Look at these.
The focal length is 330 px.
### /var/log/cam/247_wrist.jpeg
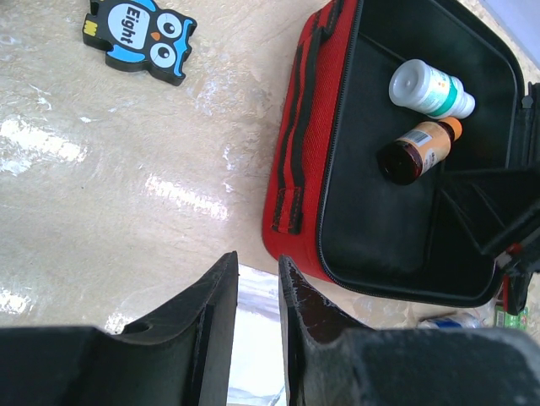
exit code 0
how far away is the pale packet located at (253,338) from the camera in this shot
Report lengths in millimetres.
About 279 mm.

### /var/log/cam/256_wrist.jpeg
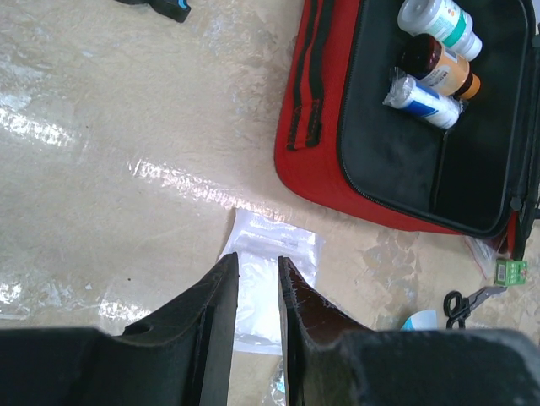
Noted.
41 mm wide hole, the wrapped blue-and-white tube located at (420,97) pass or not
Yes.

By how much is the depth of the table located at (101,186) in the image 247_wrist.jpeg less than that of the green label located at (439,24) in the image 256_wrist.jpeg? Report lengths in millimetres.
90 mm.

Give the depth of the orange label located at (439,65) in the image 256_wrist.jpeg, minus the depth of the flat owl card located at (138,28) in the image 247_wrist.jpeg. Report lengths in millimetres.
91 mm.

